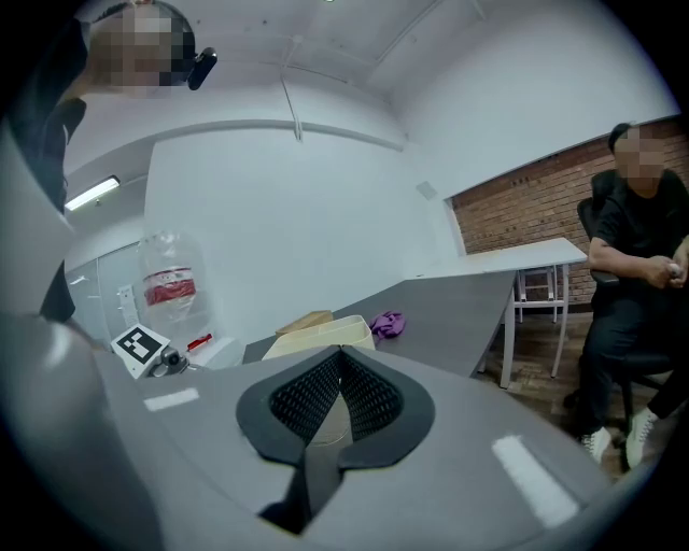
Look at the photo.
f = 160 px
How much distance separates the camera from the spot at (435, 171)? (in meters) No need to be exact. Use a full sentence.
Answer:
From where the picture was taken, the spot at (435, 171) is about 1.45 m away.
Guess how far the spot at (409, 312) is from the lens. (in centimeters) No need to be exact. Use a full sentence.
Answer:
Along the camera's viewing axis, the spot at (409, 312) is 60 cm out.
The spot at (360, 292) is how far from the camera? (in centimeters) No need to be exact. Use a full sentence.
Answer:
From the viewpoint of this photo, the spot at (360, 292) is 106 cm away.
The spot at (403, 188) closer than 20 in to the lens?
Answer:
Nope.
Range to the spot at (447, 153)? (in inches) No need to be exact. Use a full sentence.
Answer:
The estimated depth of the spot at (447, 153) from the camera is 50 in.
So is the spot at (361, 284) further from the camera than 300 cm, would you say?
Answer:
Nope.
